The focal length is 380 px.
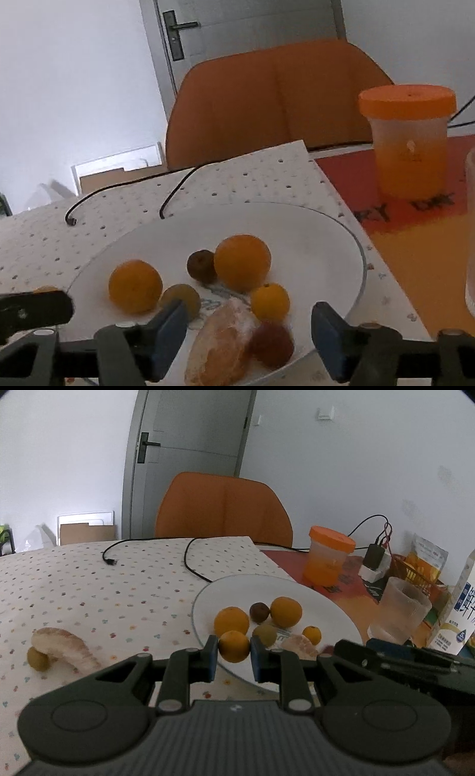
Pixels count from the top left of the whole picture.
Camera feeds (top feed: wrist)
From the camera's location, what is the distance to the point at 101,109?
169.6 cm

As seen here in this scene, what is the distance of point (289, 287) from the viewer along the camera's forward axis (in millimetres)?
257

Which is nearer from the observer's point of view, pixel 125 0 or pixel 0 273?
pixel 0 273

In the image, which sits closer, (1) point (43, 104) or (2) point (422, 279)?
(2) point (422, 279)

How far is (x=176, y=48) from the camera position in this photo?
161.1 centimetres

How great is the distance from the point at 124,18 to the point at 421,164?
62.89 inches

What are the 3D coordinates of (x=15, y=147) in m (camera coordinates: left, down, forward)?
(1.146, -0.253, 1.713)

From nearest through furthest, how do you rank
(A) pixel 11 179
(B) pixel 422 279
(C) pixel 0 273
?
(B) pixel 422 279
(C) pixel 0 273
(A) pixel 11 179

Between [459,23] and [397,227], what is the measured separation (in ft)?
2.563

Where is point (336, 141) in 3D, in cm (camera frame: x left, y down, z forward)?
(-19.7, -10.5, 73.4)

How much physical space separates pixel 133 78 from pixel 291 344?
65.56 inches

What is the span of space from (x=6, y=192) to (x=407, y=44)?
199.8 cm

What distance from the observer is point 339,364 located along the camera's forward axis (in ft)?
0.292

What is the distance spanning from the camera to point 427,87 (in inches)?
13.71

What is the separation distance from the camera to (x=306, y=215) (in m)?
0.292

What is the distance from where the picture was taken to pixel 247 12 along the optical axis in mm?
1570

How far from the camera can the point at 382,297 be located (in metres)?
0.233
